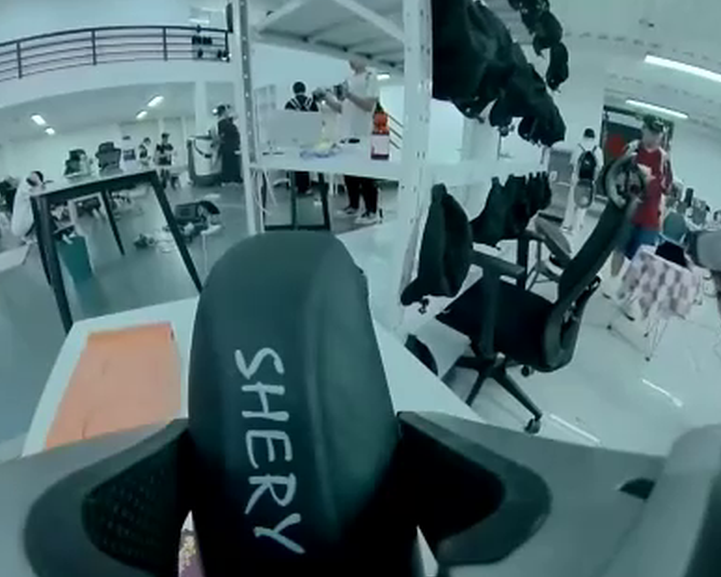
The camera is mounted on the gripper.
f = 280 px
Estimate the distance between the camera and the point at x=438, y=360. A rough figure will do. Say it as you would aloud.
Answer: One hundred thirty-three centimetres.
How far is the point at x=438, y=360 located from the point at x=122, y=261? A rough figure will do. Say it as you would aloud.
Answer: Two hundred thirty-one centimetres.
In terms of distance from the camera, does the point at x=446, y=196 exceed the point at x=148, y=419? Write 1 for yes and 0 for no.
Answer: 1
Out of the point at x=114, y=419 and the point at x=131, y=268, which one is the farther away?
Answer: The point at x=131, y=268.
